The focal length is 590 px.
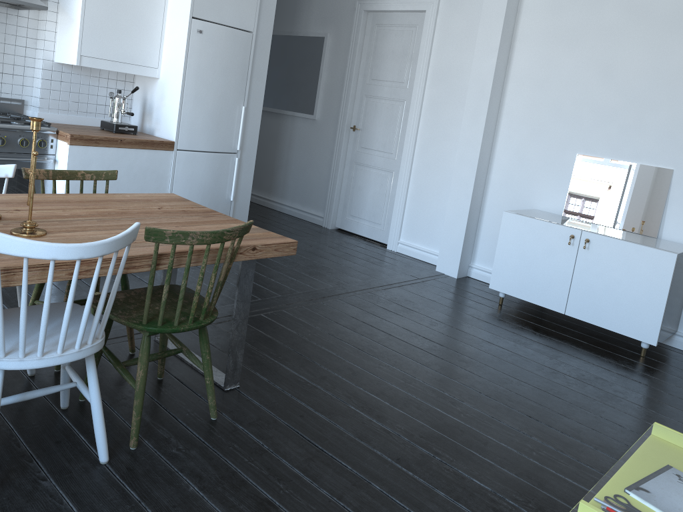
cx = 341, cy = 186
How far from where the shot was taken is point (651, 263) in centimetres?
378

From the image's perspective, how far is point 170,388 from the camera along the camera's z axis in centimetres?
256

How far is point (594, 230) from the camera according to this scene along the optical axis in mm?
6402

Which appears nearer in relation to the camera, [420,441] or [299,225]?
[420,441]

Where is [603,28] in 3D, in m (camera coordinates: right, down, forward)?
(2.02, -1.21, 4.52)

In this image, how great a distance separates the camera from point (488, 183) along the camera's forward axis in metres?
5.17

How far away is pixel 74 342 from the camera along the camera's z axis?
190cm

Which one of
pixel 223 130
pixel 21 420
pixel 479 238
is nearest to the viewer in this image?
pixel 21 420

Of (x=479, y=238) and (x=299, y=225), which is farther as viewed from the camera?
(x=299, y=225)

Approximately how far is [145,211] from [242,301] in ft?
2.04

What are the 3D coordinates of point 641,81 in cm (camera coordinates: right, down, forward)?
(222, -77, 434)

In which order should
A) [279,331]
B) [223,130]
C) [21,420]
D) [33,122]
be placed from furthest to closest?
[223,130], [279,331], [21,420], [33,122]

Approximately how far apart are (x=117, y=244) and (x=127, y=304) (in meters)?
0.55

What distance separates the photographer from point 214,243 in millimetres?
2119

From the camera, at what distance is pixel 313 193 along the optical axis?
6637 mm

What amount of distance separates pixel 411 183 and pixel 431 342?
238 cm

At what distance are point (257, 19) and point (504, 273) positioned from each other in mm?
2801

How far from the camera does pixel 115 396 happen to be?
2434 millimetres

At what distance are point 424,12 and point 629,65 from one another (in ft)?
6.66

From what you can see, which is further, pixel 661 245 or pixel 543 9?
pixel 661 245

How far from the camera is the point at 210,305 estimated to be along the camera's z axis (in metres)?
2.27

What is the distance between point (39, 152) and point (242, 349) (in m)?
2.25

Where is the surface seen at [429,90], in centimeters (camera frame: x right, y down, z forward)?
(84, -91, 559)
